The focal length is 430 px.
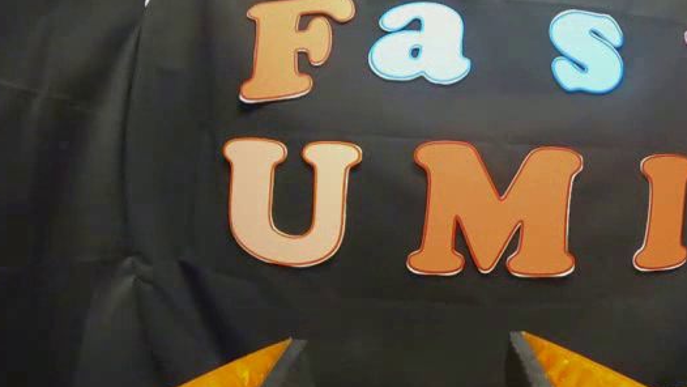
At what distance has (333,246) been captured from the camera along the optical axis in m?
0.91

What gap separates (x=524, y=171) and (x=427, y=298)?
0.37 m

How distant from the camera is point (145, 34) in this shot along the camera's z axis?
949 millimetres

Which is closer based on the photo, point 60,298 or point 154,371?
point 60,298

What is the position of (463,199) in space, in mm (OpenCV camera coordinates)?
(243, 16, 830)

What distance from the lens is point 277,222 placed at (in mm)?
941

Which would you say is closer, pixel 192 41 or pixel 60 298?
pixel 60 298

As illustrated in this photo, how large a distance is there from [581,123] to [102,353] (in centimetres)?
118.6

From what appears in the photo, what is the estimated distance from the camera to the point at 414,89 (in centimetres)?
87.1

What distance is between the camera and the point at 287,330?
3.069ft

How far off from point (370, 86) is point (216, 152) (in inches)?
16.12

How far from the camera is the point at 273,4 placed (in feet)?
3.09

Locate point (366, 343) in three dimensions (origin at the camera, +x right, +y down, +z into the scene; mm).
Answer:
(42, 386, 892)

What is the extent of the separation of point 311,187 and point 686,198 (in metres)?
0.86

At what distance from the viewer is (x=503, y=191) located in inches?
31.92

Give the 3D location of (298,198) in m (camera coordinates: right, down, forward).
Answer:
(-0.101, 0.013, 0.930)

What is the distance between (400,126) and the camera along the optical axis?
87.7 centimetres

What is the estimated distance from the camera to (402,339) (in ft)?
2.86

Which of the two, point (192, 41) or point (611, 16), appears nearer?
point (611, 16)

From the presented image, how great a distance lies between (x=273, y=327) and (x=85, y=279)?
0.45 m

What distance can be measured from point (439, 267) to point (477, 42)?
565 mm
